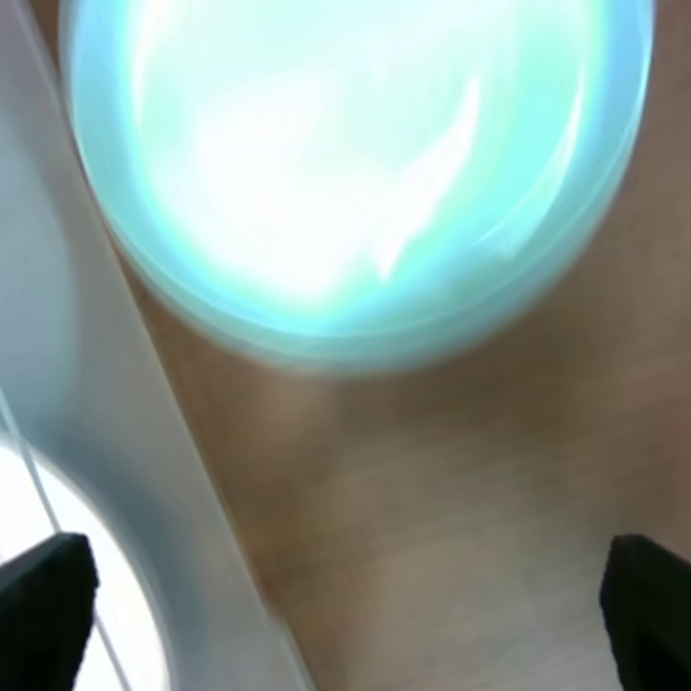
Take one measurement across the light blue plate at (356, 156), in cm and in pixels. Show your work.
Physical span ≈ 18.5 cm
Opposite edges: (93, 185), (617, 185)
Span in pixels = 617 − 93 = 524 px
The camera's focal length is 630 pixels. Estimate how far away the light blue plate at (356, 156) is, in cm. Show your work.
Distance = focal length × physical span ÷ span in pixels = 630 × 18.5 ÷ 524 = 22.2 cm
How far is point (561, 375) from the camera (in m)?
0.21
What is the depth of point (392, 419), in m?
0.23
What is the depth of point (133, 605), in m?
0.25
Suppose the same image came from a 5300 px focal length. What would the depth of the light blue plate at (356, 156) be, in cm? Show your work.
Distance = focal length × physical span ÷ span in pixels = 5300 × 18.5 ÷ 524 = 187.1 cm
